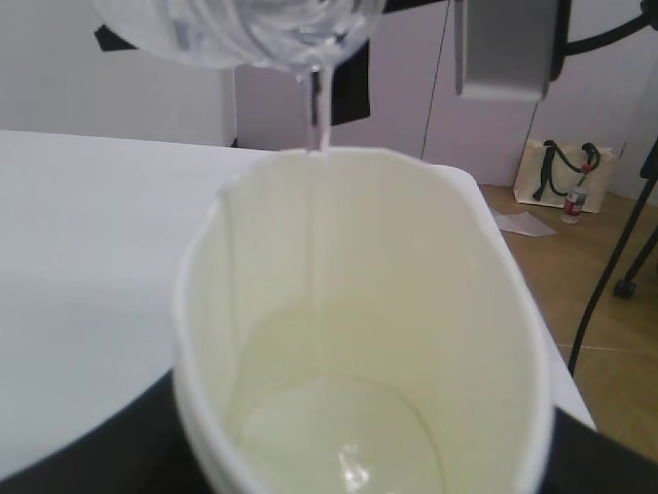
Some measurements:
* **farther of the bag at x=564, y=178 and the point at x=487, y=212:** The bag at x=564, y=178
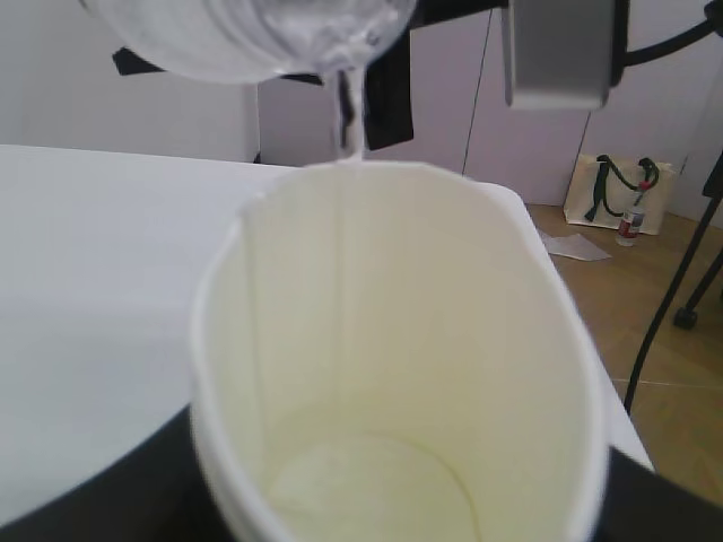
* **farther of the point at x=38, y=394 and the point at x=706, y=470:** The point at x=706, y=470
